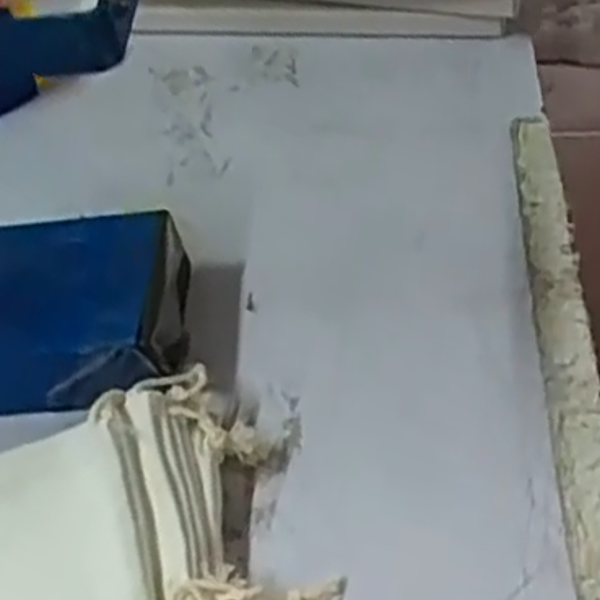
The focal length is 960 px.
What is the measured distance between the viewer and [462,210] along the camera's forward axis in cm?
47.7

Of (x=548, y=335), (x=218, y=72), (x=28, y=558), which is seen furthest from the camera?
(x=218, y=72)

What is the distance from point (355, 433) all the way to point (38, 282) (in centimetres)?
15.5

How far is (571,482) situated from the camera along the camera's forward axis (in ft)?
1.213

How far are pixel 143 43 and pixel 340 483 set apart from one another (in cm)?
34.8

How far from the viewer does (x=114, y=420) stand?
376 millimetres

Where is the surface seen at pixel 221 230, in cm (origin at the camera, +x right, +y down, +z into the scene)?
(-4.0, -3.6, 49.2)

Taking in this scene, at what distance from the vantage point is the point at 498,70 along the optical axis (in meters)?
0.540

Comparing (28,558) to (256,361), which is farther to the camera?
(256,361)

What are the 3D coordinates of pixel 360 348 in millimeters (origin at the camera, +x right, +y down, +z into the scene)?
(27, 22, 431)

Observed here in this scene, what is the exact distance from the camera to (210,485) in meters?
0.378

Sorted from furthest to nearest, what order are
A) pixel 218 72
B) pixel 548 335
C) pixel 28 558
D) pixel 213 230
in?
pixel 218 72
pixel 213 230
pixel 548 335
pixel 28 558

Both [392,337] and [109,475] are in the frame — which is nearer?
[109,475]

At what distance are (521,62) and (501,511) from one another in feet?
0.933

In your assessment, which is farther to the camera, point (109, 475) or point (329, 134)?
point (329, 134)

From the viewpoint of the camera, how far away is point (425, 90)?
1.774ft

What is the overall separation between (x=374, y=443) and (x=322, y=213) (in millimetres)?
136

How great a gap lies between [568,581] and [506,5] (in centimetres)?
34.5

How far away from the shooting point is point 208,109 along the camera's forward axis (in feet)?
1.889

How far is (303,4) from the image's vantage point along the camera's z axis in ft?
1.931

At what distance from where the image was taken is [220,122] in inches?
22.11

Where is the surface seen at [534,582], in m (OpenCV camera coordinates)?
(0.085, 0.102, 0.349)

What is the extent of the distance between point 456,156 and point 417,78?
0.233 feet
